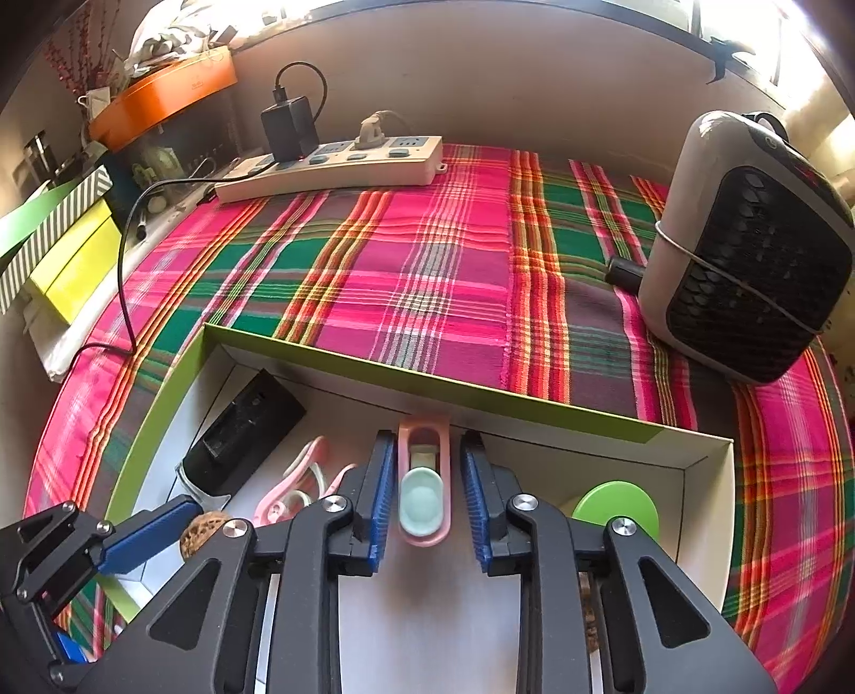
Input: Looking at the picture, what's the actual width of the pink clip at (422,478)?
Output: roughly 0.7 in
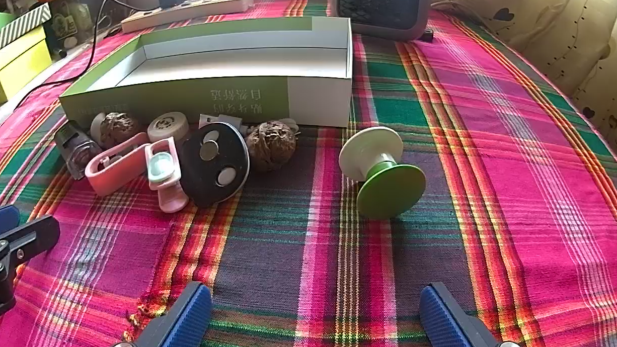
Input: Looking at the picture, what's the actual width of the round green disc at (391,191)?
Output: roughly 1.3 in
